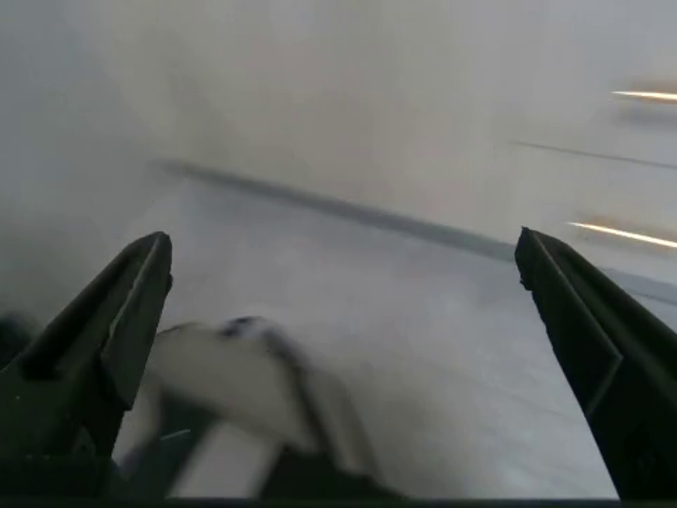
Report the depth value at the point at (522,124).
669 mm
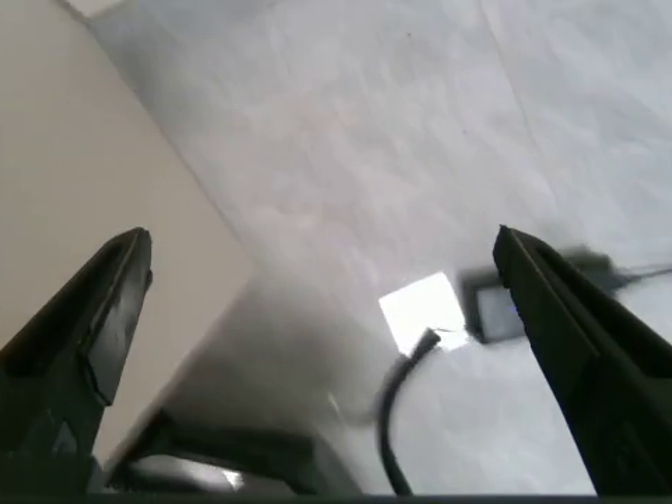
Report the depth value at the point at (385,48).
648 mm
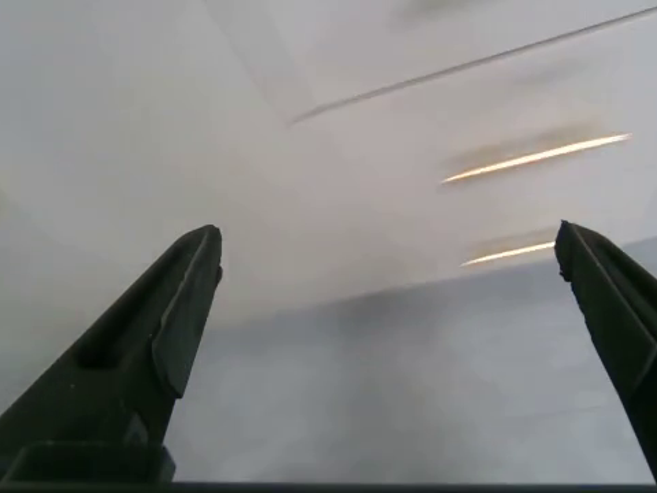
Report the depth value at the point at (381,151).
466 mm
